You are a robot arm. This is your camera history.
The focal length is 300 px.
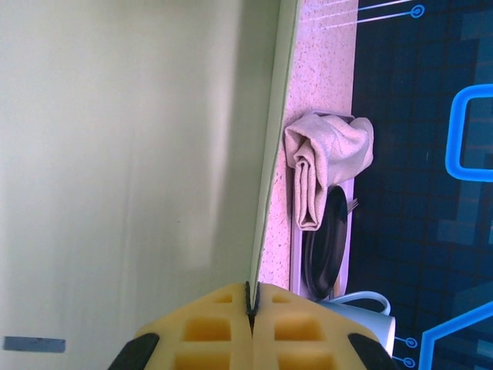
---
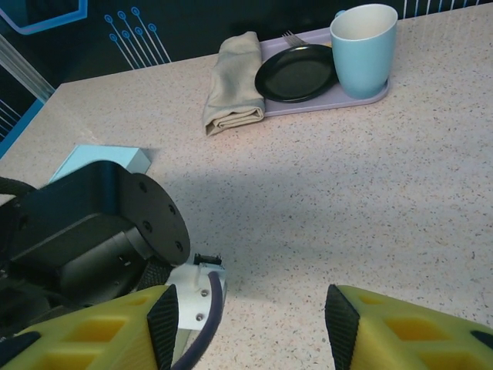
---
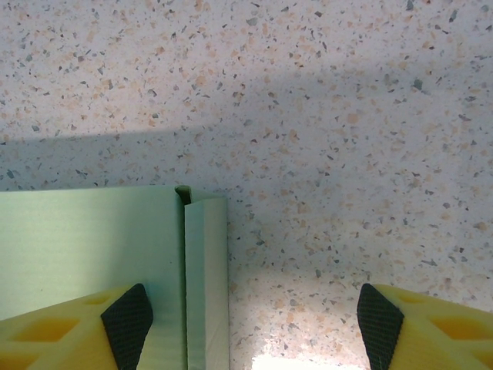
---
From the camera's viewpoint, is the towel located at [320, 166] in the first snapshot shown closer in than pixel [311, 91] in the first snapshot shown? yes
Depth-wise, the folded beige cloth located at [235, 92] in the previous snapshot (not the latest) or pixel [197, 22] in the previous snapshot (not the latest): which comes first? folded beige cloth located at [235, 92] in the previous snapshot (not the latest)
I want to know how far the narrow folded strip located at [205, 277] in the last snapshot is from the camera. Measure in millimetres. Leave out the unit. 98
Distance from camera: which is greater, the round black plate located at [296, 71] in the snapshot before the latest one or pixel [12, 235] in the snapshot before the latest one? round black plate located at [296, 71] in the snapshot before the latest one
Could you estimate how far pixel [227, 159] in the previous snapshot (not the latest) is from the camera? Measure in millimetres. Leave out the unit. 475
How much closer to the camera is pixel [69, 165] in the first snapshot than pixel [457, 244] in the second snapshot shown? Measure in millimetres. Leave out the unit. 176
